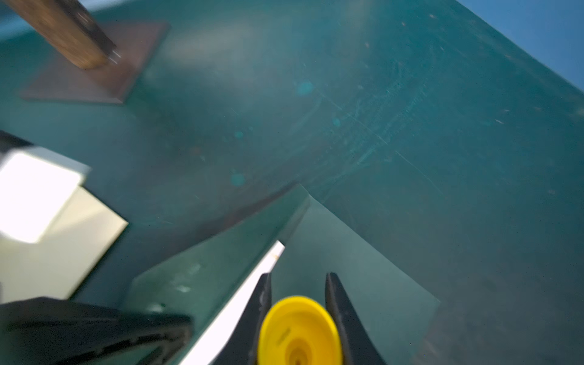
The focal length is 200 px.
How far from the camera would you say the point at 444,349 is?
132 millimetres

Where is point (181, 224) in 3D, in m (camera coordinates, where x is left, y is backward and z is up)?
(0.098, -0.180, -0.045)

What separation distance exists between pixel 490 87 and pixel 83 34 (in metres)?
0.460

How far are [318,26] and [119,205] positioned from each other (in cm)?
31.5

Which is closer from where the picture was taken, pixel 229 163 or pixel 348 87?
pixel 229 163

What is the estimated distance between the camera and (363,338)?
66 millimetres

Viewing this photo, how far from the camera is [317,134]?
21.2cm

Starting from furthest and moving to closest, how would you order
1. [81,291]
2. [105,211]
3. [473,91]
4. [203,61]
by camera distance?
1. [203,61]
2. [473,91]
3. [105,211]
4. [81,291]

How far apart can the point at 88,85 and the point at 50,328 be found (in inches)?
11.39

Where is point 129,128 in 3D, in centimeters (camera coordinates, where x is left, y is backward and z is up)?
(18.7, -23.4, 4.5)

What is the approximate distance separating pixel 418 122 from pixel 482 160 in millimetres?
63

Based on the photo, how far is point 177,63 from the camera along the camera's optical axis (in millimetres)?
277

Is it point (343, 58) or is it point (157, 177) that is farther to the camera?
point (343, 58)

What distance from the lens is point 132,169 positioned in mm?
209

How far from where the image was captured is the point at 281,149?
207 mm

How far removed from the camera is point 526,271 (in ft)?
0.483

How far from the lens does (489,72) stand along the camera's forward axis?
0.232 meters

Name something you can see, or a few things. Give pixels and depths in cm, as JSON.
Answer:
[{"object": "yellow glue stick", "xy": [298, 328], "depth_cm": 6.9}]
